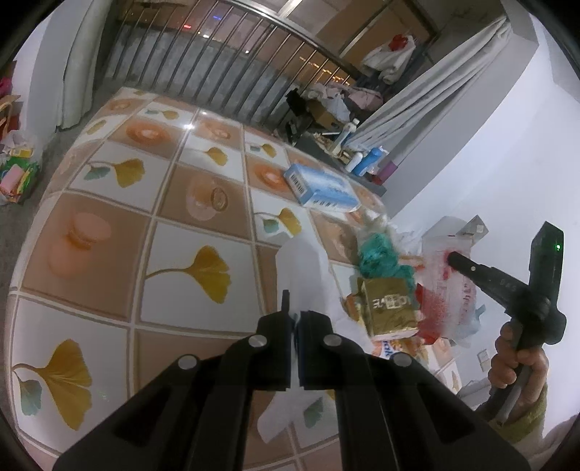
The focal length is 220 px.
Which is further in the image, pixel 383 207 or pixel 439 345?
pixel 383 207

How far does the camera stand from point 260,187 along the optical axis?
0.286 m

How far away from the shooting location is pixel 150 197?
0.555 ft

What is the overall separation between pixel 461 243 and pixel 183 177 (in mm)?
335

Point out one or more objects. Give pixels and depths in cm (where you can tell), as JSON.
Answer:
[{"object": "white paper sheet", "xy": [304, 268]}, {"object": "blue-and-white box", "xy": [321, 188], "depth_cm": 32.3}, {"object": "gold packet", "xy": [388, 308], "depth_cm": 23.1}]

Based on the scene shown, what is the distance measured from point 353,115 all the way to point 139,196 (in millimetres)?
1598

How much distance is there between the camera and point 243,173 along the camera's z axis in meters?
0.283

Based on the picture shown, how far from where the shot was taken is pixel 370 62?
1.421 m

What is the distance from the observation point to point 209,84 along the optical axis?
153.8 cm

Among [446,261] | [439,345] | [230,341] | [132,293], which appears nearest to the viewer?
[132,293]

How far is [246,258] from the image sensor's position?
19.6 cm

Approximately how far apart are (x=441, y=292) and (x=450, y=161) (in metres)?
1.242

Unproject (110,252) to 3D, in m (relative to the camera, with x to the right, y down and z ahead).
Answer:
(-0.125, 0.006, 0.118)

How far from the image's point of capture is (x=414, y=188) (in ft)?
3.981

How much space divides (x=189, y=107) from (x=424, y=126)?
1.472 meters

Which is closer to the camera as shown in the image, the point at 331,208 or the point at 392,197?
the point at 331,208

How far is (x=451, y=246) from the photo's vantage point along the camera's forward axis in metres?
0.224

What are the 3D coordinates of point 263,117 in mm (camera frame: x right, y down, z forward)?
(-257, -1245, 1937)
